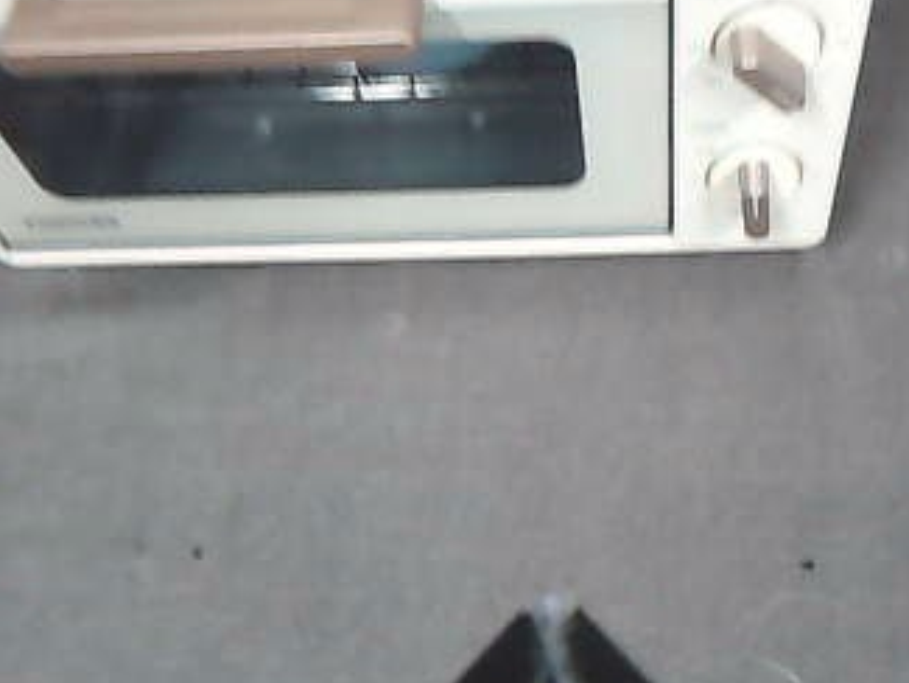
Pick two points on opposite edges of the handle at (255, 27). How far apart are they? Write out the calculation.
Physical size ≈ 13.1 cm
Edges: (0, 38), (419, 21)
Apparent size = sqrt((419 - 0)^2 + (38 - 21)^2) = 419 px
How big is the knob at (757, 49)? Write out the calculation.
Physical size ≈ 3.3 cm
Edges: (717, 39), (809, 64)
Apparent size = sqrt((809 - 717)^2 + (64 - 39)^2) = 95 px
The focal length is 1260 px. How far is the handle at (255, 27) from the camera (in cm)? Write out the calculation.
Depth = focal length * physical size / apparent size = 1260 * 13.1 / 419 = 39.4 cm
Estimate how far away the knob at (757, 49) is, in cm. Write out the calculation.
Depth = focal length * physical size / apparent size = 1260 * 3.3 / 95 = 43.8 cm
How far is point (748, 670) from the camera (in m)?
0.48
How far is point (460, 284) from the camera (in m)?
0.57
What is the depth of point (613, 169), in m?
0.49
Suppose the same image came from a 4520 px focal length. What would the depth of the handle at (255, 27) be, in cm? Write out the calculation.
Depth = focal length * physical size / apparent size = 4520 * 13.1 / 419 = 141.3 cm
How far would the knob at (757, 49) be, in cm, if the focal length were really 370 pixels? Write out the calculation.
Depth = focal length * physical size / apparent size = 370 * 3.3 / 95 = 12.9 cm
